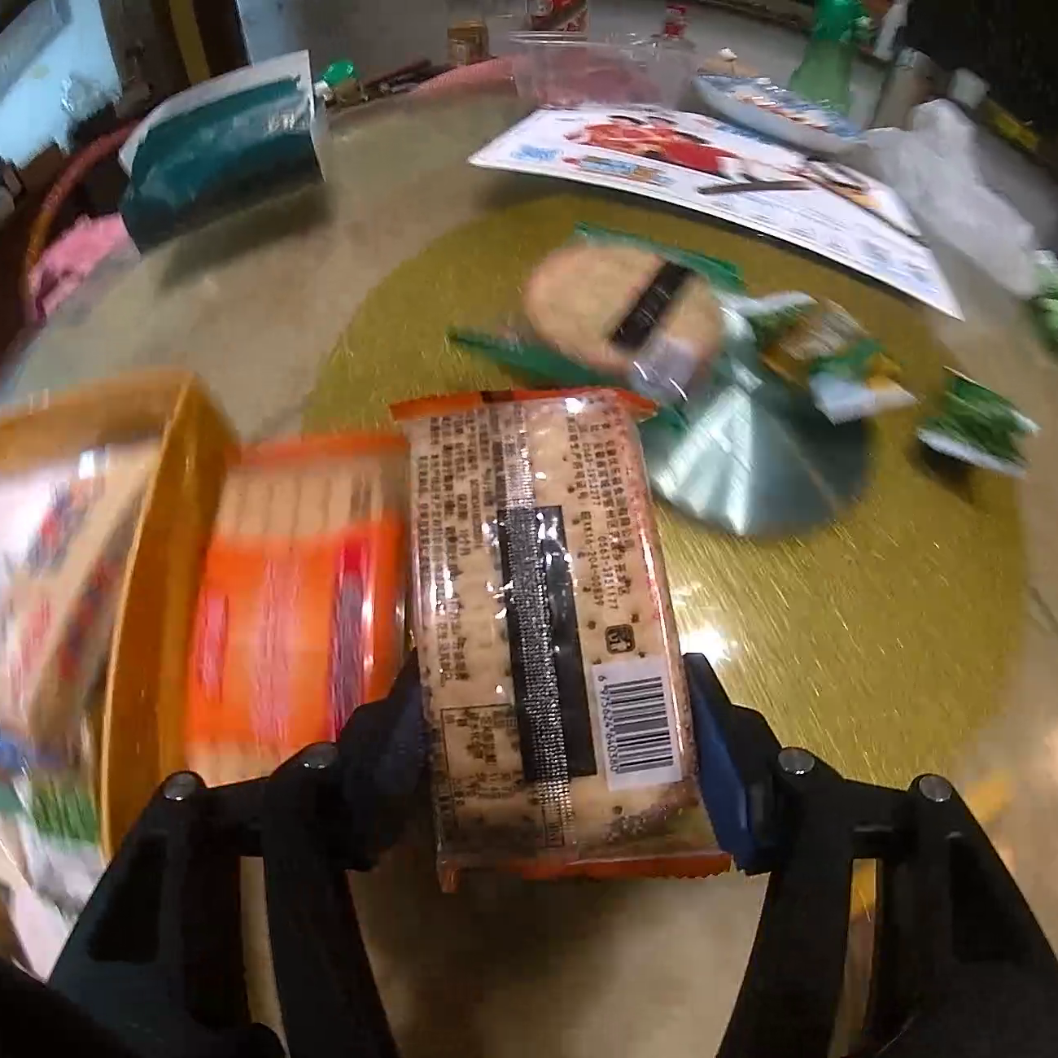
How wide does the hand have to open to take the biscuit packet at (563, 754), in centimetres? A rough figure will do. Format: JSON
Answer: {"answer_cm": 5}
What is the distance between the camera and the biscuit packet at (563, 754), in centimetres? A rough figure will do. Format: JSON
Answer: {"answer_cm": 9}
